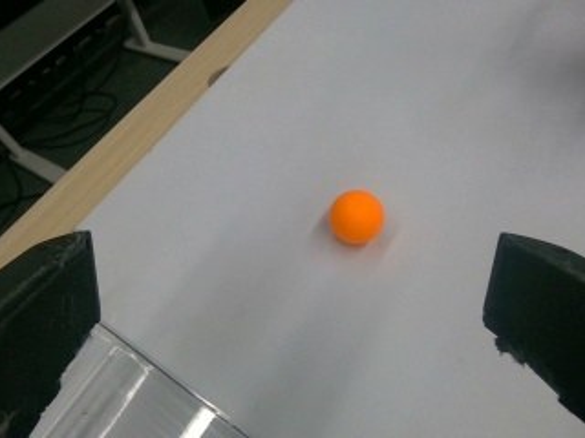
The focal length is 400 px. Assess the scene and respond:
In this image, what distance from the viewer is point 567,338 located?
0.074 meters

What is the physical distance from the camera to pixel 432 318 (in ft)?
0.913

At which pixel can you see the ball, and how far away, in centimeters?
(357, 218), 28.9 centimeters

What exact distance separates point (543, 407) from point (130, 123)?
18.86 inches

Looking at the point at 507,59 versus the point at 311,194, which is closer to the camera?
the point at 311,194

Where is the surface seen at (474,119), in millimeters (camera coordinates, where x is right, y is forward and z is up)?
(163, 373, 90)

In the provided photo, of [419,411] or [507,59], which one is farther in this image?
[507,59]

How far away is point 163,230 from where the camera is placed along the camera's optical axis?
35.2 cm

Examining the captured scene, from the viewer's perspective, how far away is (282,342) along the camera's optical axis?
0.282m

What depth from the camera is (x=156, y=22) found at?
6.605ft

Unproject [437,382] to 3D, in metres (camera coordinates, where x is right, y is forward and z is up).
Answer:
(0.090, 0.255, -0.102)

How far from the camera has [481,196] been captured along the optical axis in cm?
32.7

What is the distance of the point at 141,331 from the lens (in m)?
0.300

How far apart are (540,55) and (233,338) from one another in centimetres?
39.3

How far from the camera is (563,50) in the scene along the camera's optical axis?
1.328ft

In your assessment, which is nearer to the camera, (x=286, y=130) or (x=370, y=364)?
(x=370, y=364)

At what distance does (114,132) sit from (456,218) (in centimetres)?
39.6

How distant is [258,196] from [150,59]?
173.4 centimetres
